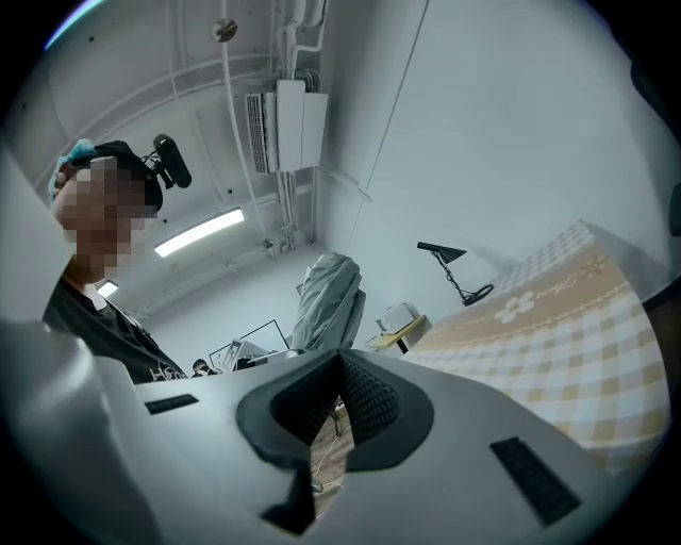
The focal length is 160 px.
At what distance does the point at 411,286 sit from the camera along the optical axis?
5.688 ft

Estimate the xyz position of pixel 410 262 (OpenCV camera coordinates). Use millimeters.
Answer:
(734, -78, 1598)

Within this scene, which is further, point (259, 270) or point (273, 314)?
point (259, 270)

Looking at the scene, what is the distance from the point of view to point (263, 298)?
281.5 centimetres

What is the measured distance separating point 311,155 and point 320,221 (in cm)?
142.8

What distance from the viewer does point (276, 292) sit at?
9.554 ft

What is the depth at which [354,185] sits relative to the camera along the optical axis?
1.786 metres

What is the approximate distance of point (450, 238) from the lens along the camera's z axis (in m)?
1.098

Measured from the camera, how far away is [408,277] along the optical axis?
1.713 metres

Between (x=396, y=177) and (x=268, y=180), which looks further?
(x=268, y=180)

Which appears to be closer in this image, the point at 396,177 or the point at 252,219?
the point at 396,177

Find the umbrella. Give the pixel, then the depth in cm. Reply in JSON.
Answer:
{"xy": [325, 299], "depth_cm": 19.1}

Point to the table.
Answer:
(553, 320)

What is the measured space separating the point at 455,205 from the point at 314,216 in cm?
247.6

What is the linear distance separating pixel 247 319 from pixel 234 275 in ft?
3.185

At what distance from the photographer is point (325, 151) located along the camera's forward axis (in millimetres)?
1982

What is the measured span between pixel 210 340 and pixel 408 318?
10.570 ft

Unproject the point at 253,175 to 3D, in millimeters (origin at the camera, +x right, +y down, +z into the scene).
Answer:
(-1282, -1413, 2029)

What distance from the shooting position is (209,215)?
205.1cm
